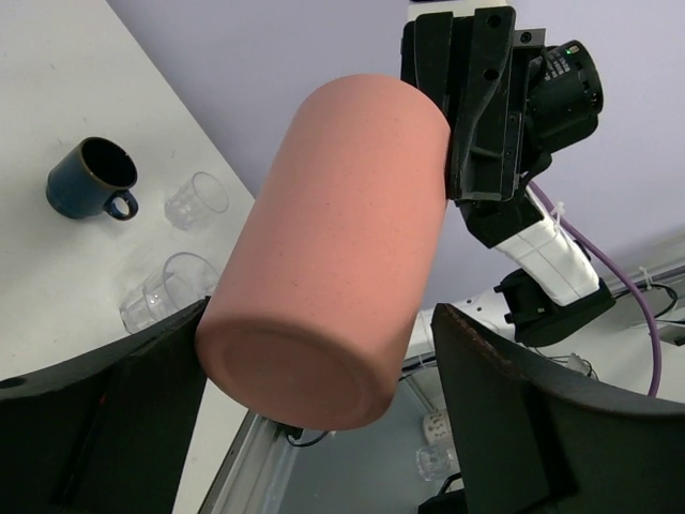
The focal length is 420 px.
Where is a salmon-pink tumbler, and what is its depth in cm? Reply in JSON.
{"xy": [307, 321], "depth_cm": 10.7}
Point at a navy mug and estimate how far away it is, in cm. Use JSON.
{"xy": [99, 186], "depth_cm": 41.9}
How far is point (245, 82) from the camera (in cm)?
74.4
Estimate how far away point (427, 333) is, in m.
0.56
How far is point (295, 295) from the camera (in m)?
0.11
